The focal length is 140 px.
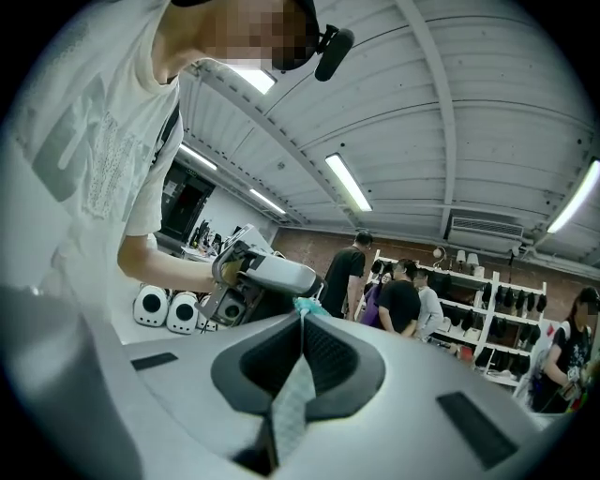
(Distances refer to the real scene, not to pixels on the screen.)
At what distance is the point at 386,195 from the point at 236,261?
2783mm

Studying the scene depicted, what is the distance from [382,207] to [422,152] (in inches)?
57.80

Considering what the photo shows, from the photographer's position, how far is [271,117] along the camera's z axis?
1639 millimetres

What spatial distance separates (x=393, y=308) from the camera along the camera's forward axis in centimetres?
107.1

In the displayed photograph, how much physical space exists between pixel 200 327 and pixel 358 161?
10.094 feet

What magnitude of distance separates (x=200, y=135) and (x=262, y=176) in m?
1.85

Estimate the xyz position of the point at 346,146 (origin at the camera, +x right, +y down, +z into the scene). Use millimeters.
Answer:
(617, -1375, 1718)

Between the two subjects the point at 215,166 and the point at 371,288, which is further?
the point at 215,166

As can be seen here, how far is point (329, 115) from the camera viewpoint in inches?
53.63

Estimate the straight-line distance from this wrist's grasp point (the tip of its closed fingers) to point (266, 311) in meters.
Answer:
0.08

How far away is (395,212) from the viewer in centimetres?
256.4

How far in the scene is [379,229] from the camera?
330.4cm

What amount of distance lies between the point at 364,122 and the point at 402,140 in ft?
1.65

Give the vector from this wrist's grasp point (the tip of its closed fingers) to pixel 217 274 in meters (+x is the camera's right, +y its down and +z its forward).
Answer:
(-0.108, -0.012, 0.068)

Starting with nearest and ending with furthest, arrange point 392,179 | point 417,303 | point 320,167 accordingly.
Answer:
point 417,303, point 392,179, point 320,167

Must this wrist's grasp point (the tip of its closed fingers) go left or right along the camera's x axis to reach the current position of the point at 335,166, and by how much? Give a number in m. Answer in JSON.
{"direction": "right", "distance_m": 0.430}

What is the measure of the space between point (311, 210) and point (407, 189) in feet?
8.88

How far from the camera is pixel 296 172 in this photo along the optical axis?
8.944ft

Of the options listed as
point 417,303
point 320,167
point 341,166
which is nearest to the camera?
point 417,303

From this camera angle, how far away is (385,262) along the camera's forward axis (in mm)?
2279

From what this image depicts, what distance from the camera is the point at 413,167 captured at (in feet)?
4.86

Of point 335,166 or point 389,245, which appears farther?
point 389,245

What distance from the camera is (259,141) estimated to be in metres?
2.18

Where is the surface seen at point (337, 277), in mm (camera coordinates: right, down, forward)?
(326, 319, 1299)

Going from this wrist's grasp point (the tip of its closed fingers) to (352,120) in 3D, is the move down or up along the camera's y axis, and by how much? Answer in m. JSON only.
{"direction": "up", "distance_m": 1.517}

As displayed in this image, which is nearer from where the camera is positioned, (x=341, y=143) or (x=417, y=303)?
(x=417, y=303)

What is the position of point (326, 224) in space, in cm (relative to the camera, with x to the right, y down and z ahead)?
(76.1, -62.2, 439.3)
